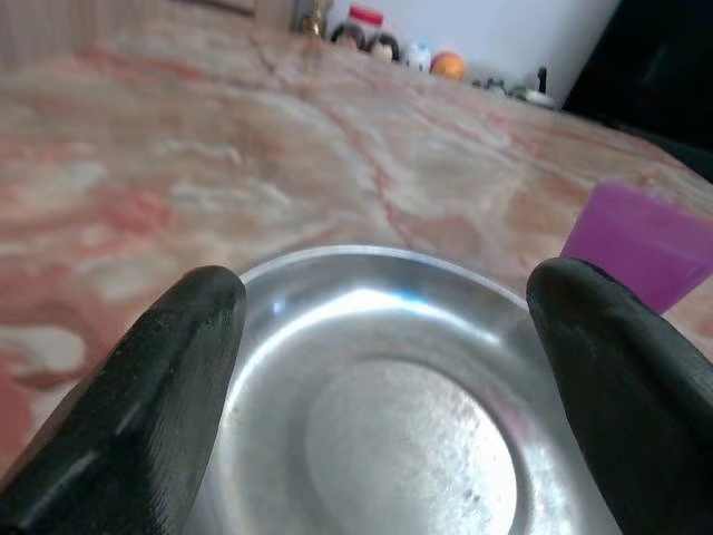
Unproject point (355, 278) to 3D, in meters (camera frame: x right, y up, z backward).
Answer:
(-0.003, -0.004, -0.227)

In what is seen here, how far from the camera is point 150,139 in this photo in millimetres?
333

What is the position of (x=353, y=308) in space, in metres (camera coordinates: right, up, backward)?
(-0.004, -0.019, -0.225)

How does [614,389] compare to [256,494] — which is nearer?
[614,389]

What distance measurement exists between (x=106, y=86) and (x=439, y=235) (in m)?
0.32

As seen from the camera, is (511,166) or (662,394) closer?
(662,394)

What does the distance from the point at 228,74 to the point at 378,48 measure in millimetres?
920

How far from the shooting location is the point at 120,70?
426mm

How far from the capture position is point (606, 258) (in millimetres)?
237

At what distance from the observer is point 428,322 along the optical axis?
0.769 ft

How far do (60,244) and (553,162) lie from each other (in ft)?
1.72

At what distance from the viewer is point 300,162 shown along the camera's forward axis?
1.203ft

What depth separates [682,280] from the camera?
22.0cm

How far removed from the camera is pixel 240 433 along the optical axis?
0.17m

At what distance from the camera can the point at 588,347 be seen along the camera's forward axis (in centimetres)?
8.0

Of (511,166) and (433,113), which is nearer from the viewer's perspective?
(511,166)

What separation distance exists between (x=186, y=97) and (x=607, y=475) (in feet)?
1.44

